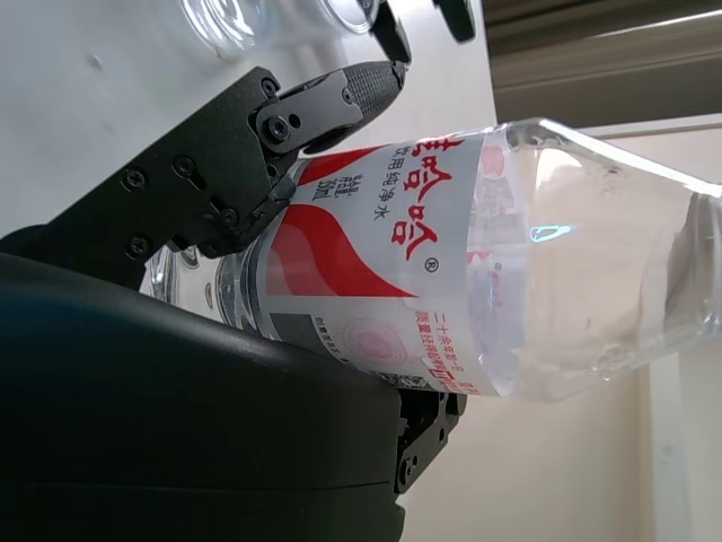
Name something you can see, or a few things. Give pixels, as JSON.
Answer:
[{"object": "label", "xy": [378, 265]}]

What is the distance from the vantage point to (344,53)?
34.3cm

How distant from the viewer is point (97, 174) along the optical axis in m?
0.192
